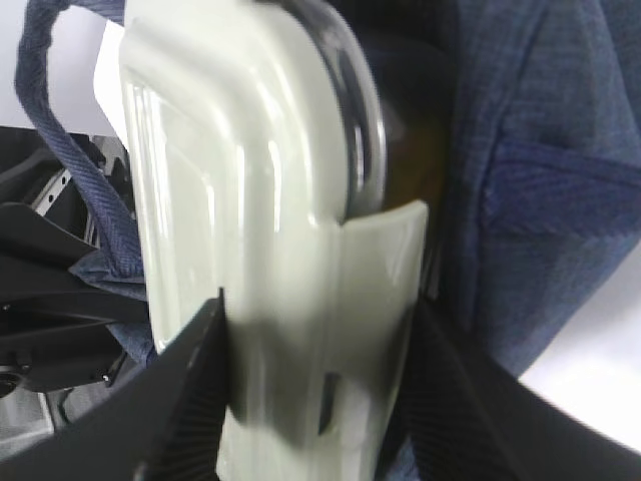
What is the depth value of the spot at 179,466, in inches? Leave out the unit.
2.7

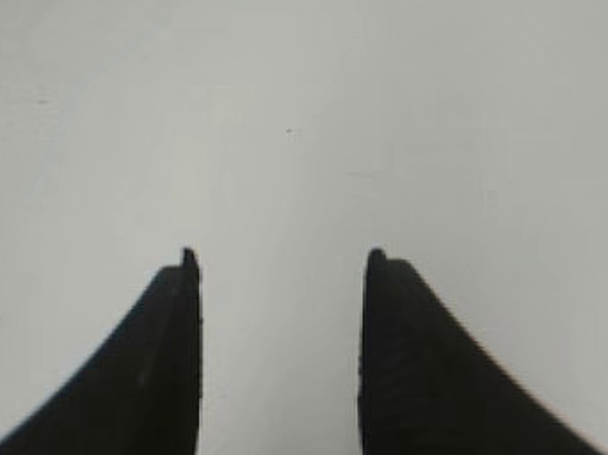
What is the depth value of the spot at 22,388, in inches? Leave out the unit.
13.4

